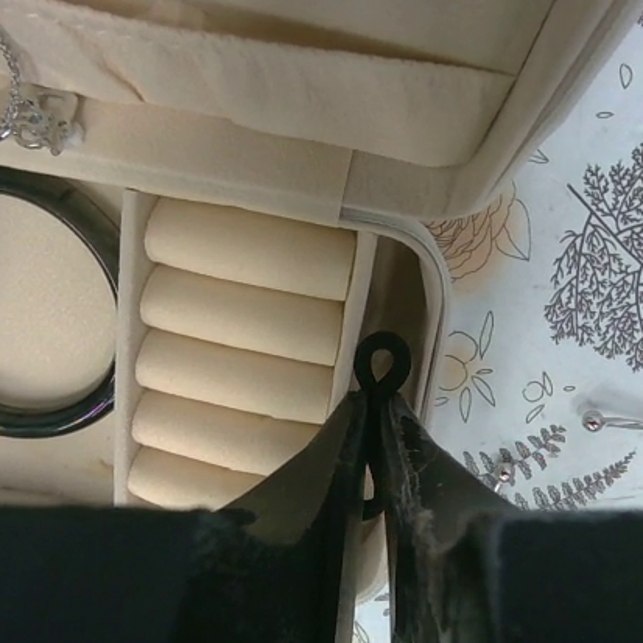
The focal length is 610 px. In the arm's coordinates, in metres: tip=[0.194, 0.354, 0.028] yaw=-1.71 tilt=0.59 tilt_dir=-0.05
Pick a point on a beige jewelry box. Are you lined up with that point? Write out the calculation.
Beige jewelry box: pixel (360, 94)
Going straight down, the gripper lands at: (379, 378)
Offset right in the image ≈ -0.001 m
Offset up in the image ≈ 0.070 m
Image right, in the arm's axes = (cos(yaw), sin(yaw)) = (cos(-1.71), sin(-1.71)) = (-0.139, -0.990)
Image up, in the arm's axes = (-sin(yaw), cos(yaw)) = (0.990, -0.139)
Move = offset right · image right + offset up · image up = -0.001 · (-0.139, -0.990) + 0.070 · (0.990, -0.139) = (0.069, -0.009) m
Target = tip + move = (0.194, 0.354) + (0.069, -0.009) = (0.263, 0.345) m
Distance to move = √(0.069² + (-0.009)²) = 0.070 m
Lined up (within 0.02 m)? 0.070 ≥ 0.02, so no
